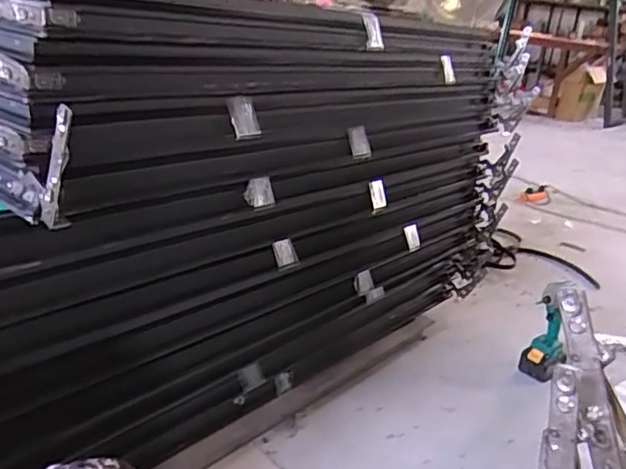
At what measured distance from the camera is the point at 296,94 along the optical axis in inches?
39.05

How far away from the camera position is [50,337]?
796mm

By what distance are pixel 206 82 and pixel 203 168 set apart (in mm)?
123

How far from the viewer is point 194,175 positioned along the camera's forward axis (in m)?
0.88

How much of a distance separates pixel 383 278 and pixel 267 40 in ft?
2.16

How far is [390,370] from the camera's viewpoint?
1520 millimetres

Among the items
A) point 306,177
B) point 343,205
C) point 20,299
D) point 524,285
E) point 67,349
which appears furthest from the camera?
point 524,285

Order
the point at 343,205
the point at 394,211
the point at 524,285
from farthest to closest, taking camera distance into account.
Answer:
the point at 524,285 > the point at 394,211 > the point at 343,205

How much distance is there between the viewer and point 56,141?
0.62 meters

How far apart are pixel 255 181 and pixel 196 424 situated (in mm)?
470

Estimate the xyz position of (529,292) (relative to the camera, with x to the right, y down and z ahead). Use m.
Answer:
(0.761, 0.203, 2.101)

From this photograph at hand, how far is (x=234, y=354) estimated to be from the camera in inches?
42.55

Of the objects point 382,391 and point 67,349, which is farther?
point 382,391

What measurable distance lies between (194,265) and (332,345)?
1.710 feet

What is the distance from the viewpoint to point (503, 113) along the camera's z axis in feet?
5.34

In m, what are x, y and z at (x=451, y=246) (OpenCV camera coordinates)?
(0.378, 0.031, 1.635)

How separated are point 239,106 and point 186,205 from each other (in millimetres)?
166

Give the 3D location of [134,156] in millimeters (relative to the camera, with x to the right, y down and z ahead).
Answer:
(-231, -101, 793)

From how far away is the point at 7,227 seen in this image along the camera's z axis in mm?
716

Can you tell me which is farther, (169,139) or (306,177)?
(306,177)

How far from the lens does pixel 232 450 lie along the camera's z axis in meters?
1.18

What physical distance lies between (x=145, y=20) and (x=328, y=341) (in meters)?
0.82
